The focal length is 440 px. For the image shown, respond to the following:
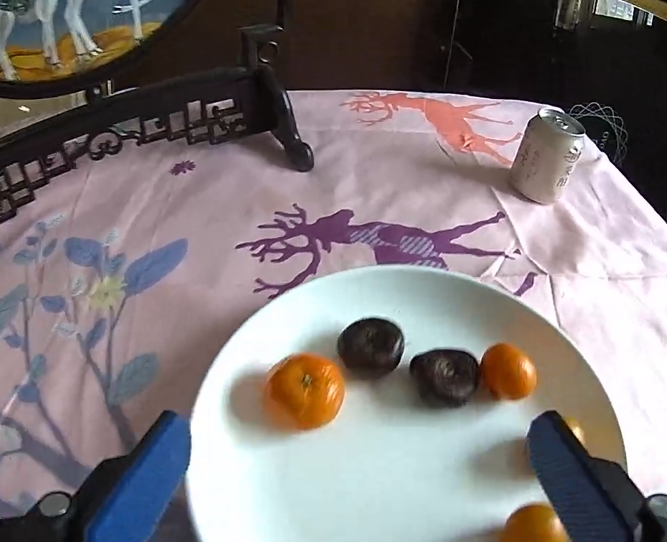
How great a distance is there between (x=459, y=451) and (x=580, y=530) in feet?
0.573

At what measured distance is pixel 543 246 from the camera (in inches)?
14.74

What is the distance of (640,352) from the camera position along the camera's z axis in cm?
29.5

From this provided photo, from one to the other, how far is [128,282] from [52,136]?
0.171 metres

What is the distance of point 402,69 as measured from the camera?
1.031m

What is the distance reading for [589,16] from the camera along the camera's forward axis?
86.6cm

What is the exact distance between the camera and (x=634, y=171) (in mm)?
1153

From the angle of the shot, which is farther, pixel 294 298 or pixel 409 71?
pixel 409 71

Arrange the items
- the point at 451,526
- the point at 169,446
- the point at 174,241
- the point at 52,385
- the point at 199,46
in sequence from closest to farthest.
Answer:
the point at 169,446 → the point at 451,526 → the point at 52,385 → the point at 174,241 → the point at 199,46

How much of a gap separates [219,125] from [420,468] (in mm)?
379

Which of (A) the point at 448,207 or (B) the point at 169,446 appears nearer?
(B) the point at 169,446

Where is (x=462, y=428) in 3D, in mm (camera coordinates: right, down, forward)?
(78, 96, 249)

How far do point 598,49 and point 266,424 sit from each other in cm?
122.3

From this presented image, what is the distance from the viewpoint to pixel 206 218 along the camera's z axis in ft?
1.221

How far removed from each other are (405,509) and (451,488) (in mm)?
30

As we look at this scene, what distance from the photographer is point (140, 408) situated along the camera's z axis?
0.249 metres

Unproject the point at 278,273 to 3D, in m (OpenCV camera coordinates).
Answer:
(-0.041, 0.001, 0.331)

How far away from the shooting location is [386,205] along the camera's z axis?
1.318ft

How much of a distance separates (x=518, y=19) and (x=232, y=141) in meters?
0.853

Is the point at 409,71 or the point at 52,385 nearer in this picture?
the point at 52,385

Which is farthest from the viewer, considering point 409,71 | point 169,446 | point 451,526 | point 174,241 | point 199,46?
point 409,71

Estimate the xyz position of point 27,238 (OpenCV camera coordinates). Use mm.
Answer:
(-289, -33, 343)

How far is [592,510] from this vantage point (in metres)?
0.070
